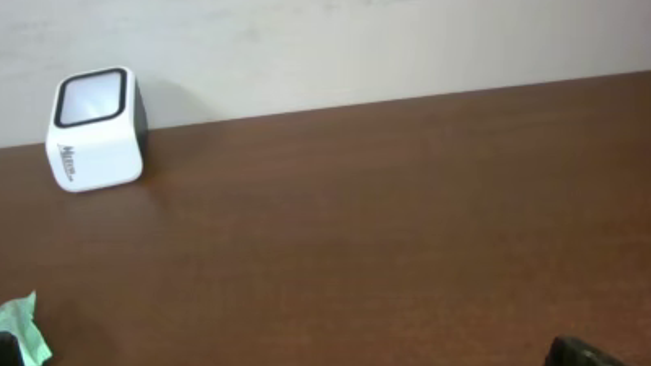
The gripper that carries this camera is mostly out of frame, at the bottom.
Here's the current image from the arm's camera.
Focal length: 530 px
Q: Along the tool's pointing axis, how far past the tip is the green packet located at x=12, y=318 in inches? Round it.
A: about 7in
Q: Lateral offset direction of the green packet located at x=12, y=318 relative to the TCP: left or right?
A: left
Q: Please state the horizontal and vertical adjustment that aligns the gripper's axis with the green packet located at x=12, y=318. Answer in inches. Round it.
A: left by 7in and down by 6in
